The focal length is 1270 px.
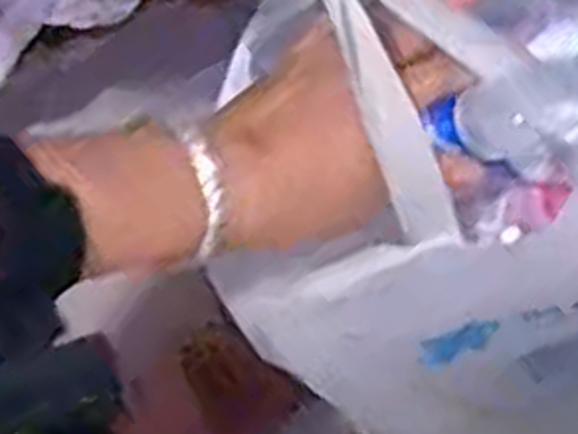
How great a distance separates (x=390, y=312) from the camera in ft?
2.101

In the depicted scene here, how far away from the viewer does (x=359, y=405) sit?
745 mm

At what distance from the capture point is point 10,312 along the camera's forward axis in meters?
0.424

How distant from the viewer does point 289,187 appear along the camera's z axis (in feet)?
1.621

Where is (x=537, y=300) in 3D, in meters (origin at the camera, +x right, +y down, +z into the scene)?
(0.127, 0.043, 0.646)

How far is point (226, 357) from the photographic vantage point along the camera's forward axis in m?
0.967

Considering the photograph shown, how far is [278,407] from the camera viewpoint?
961mm

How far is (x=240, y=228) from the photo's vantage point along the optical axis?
0.489 m

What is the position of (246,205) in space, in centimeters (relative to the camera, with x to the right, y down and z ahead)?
(-1.6, -0.5, 48.8)

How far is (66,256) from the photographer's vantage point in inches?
16.97

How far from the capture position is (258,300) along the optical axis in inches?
24.59

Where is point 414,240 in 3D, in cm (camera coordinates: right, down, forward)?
(5.5, 1.1, 56.2)
